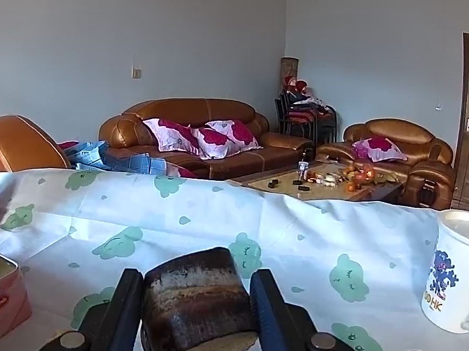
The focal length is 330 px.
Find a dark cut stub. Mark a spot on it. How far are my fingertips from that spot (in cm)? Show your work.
Where the fingertips would meet: pixel (197, 283), depth ≈ 12.9 cm
Dark cut stub: pixel (197, 315), depth ≈ 9.7 cm
Forward = object depth - fingertip depth = 9.7 - 12.9 = -3.2 cm
Right of the fingertips ≈ 0.0 cm
Down from the fingertips ≈ 0.1 cm
Total distance = sqrt(forward^2 + right^2 + down^2) = sqrt((-3.2)^2 + 0.0^2 + 0.1^2) = 3.2 cm
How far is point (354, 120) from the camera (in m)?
3.850
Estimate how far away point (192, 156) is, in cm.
242.9
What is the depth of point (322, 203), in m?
0.392
